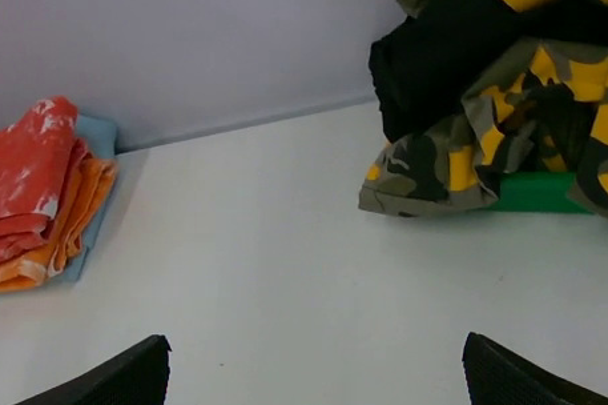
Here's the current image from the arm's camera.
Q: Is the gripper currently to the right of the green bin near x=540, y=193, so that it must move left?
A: No
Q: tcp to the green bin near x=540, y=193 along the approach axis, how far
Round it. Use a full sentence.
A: Ignoring sideways offset, the green bin near x=540, y=193 is ahead of the fingertips along the tool axis by 10 inches.
